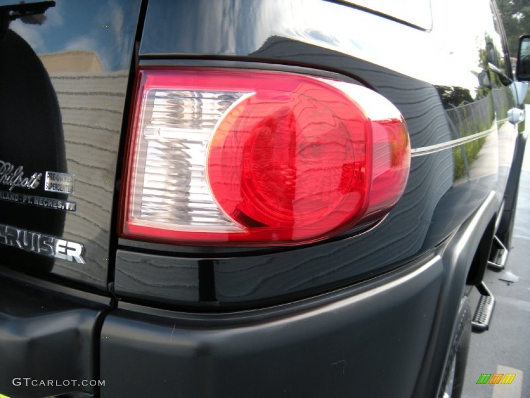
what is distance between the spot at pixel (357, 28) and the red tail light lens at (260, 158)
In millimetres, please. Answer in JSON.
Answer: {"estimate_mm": 218}
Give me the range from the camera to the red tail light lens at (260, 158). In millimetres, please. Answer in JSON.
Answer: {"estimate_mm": 896}
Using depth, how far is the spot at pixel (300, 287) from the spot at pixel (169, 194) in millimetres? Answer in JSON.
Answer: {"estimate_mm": 193}
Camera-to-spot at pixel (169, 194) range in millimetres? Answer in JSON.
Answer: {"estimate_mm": 900}
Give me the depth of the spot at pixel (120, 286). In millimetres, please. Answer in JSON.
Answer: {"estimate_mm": 917}
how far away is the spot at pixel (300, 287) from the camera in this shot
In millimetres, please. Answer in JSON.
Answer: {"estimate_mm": 920}
